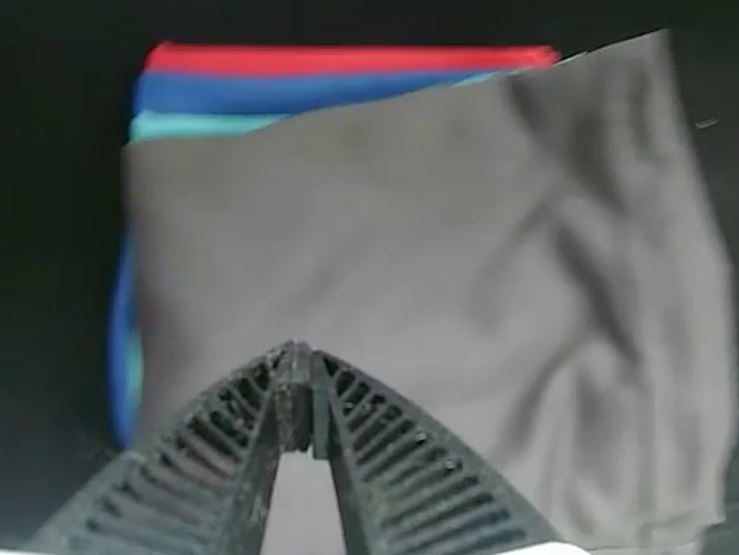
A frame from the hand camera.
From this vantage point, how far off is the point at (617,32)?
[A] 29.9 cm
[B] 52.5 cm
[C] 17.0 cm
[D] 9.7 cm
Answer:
A
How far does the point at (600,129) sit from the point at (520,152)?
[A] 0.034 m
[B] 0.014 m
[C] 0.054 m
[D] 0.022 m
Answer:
A
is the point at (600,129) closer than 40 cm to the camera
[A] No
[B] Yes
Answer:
B
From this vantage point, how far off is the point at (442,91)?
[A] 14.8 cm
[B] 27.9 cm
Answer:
B
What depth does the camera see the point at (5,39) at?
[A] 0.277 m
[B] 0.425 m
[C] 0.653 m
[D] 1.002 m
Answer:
A
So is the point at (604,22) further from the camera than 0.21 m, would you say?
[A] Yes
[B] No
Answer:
A
